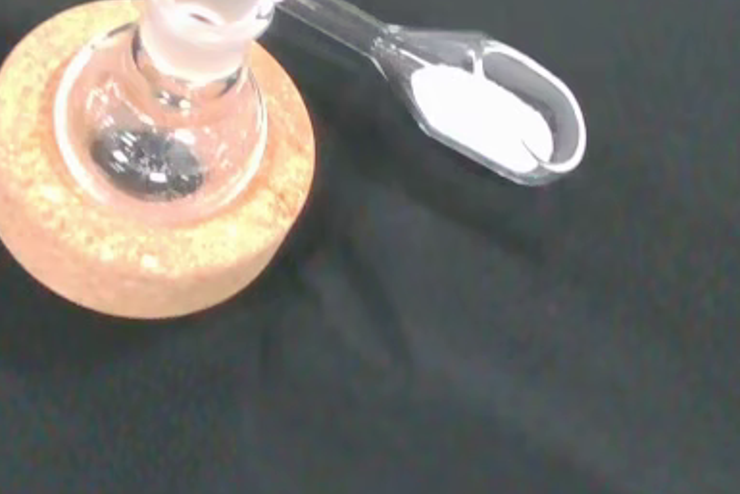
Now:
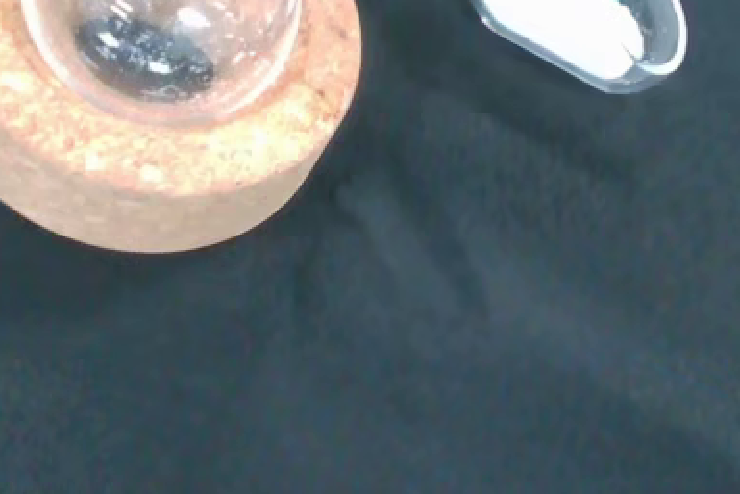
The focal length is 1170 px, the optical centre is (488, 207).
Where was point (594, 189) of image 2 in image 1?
[508, 263]
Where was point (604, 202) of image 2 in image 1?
[515, 274]
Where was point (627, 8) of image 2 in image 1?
[540, 114]
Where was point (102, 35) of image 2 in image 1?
[115, 154]
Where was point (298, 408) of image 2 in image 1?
[261, 440]
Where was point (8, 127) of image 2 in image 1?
[44, 228]
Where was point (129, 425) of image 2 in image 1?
[130, 453]
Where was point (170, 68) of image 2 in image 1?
[166, 178]
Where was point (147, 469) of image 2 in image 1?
[142, 487]
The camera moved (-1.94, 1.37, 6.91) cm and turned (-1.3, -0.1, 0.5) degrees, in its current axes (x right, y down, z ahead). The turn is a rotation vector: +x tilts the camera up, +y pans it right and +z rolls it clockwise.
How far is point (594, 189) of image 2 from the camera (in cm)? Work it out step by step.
In image 1: (508, 263)
Lens distortion: small
With the camera's turn undone = (508, 263) rotated by (1.3, 0.1, -0.5) degrees = (510, 236)
Disparity in x = 510 − 594 = -84 px
Pixels from centre = 510 − 488 = 22 px
Depth = (focal length × move right − pixels from centre × move ahead) ÷ disparity = (1170 × (-1.94) − 22 × 6.91) ÷ (-84) = (-2269.8 − 152.02) ÷ (-84) = -2421.82 ÷ (-84) = 28.8 cm
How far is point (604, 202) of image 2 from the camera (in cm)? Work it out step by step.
In image 1: (515, 274)
Lens distortion: small
With the camera's turn undone = (515, 274) rotated by (1.3, 0.1, -0.5) degrees = (517, 247)
Disparity in x = 517 − 604 = -87 px
Pixels from centre = 517 − 488 = 29 px
Depth = (focal length × move right − pixels from centre × move ahead) ÷ disparity = (1170 × (-1.94) − 29 × 6.91) ÷ (-87) = (-2269.8 − 200.39) ÷ (-87) = -2470.19 ÷ (-87) = 28.4 cm
